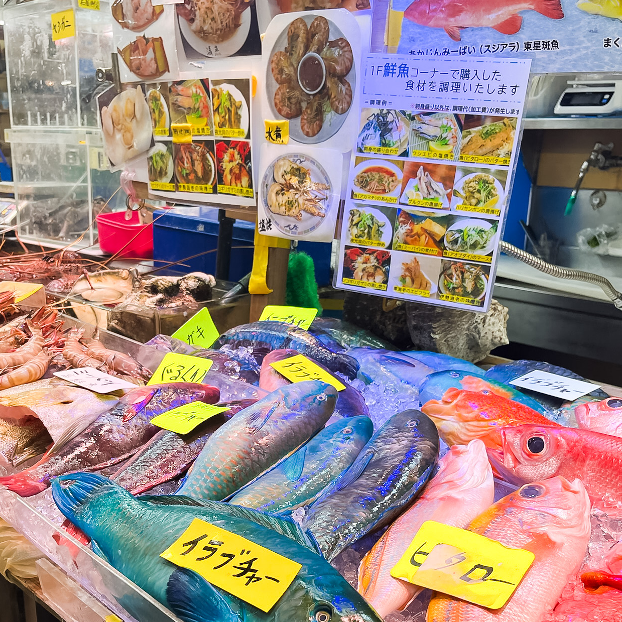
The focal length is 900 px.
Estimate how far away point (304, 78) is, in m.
1.57
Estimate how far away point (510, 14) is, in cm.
129.0
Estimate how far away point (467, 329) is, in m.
1.63
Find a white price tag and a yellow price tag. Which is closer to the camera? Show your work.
White price tag: at (554, 385), depth ~ 134.3 cm
Yellow price tag: at (463, 564), depth ~ 88.2 cm
Comparison: 88.2 < 134.3
Closer: yellow price tag
